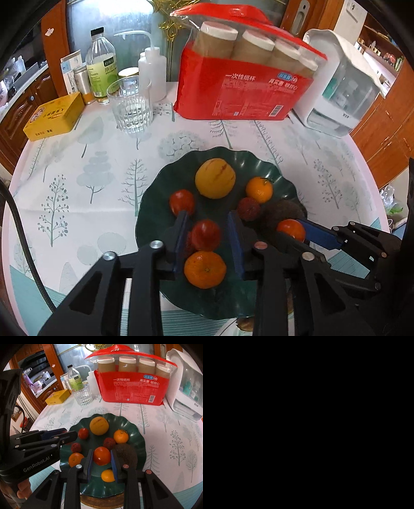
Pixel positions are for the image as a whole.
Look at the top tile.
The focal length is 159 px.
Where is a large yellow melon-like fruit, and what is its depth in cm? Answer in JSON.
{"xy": [215, 177], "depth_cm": 18.7}
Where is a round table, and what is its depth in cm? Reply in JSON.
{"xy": [78, 155], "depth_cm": 22.6}
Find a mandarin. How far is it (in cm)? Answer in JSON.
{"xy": [205, 269], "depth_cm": 14.3}
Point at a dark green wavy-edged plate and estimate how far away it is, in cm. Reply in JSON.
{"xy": [160, 206], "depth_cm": 19.3}
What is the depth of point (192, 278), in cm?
14.2
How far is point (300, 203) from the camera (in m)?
0.22
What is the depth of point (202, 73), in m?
0.21
